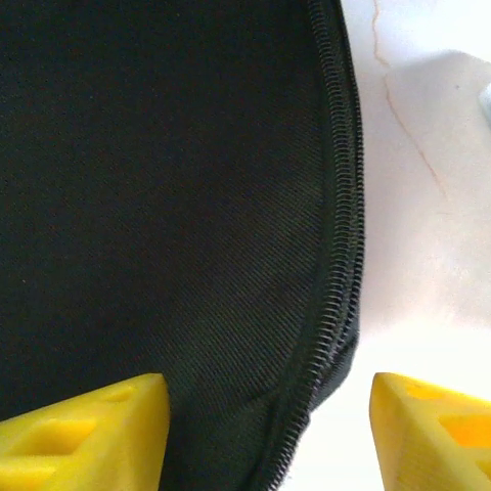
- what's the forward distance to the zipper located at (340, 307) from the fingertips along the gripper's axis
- Around 0.3 in forward.
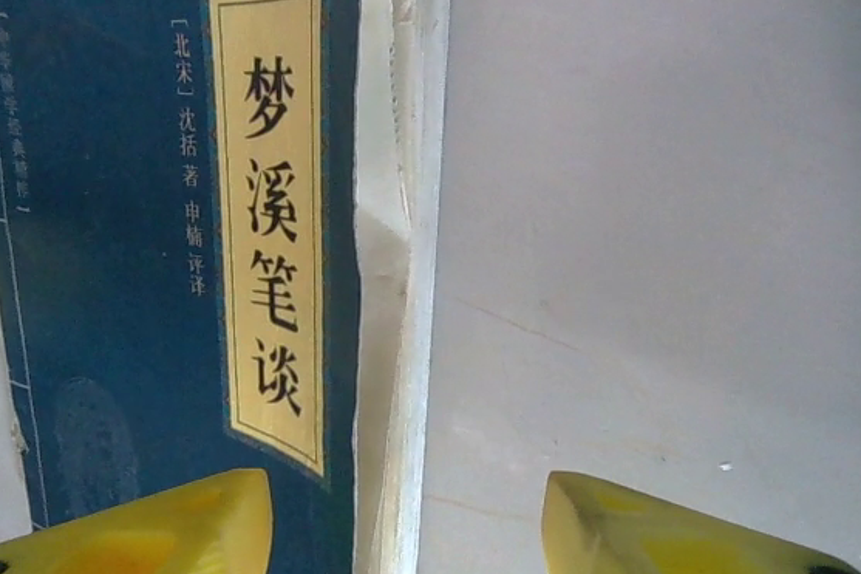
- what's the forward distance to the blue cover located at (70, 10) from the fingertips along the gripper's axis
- Around 3.2 in forward.
